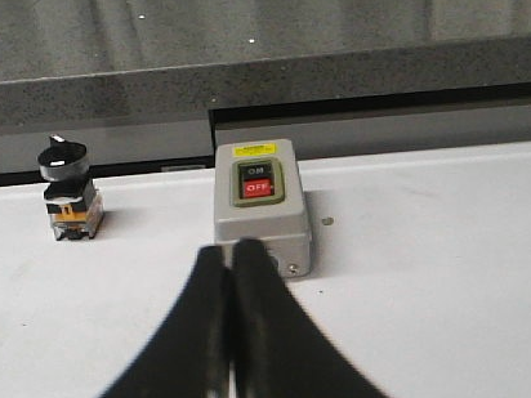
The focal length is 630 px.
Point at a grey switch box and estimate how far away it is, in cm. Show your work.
Location: (259, 193)
Edge pixels: (215, 212), (306, 206)
Size in pixels = sqrt((306 - 215)^2 + (212 - 206)^2) = 91 px
True size ≈ 5.6 cm
Distance from the camera = focal length * true size / size in pixels = 630 * 5.6 / 91 = 38.8 cm
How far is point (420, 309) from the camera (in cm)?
36.3
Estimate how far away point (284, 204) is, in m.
0.39
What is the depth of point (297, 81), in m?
0.50
